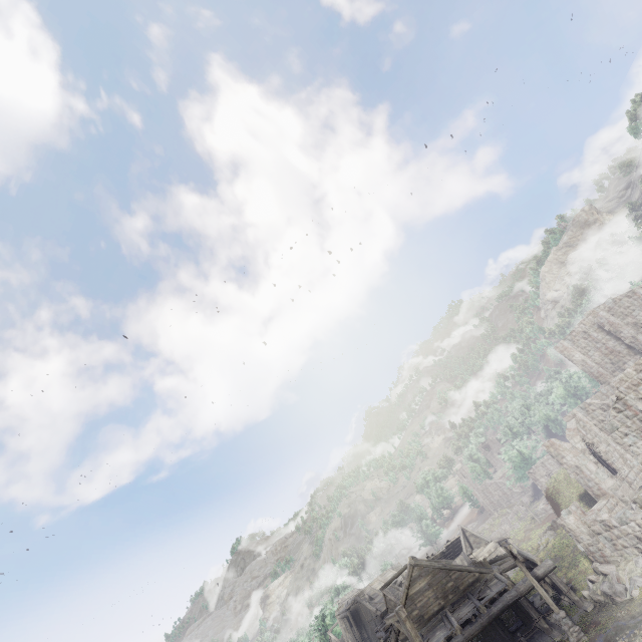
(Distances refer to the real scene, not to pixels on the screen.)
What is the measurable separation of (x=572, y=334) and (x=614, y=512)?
2010cm

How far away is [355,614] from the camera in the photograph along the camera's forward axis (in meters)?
50.7

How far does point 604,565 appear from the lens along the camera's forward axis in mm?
18781

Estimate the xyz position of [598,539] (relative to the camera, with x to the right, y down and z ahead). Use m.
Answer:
(16.81, 13.22, 19.45)

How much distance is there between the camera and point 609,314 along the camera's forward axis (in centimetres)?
3269

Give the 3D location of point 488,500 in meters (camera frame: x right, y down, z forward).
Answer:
(40.13, 43.02, 77.12)

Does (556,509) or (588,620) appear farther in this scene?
(556,509)

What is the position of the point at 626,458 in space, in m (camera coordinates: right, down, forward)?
(24.21, 10.93, 25.44)

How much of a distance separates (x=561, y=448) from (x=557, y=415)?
55649 millimetres

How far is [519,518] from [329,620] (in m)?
44.6

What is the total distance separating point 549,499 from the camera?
31.3 meters

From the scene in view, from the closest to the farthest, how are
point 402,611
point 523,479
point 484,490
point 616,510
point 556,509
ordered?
point 402,611, point 616,510, point 556,509, point 523,479, point 484,490

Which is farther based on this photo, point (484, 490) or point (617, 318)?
point (484, 490)

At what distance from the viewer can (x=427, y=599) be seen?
21797 mm

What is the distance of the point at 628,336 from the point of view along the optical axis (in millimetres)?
31562

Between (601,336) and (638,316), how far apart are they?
359 cm

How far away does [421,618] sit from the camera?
21.4 meters

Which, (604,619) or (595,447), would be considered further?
(595,447)

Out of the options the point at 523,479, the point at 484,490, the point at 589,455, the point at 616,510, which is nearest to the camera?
the point at 616,510

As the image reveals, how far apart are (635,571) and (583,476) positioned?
6917mm

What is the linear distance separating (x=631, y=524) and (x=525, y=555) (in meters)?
6.55

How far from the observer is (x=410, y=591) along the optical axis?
2220 cm

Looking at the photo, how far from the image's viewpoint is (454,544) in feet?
149
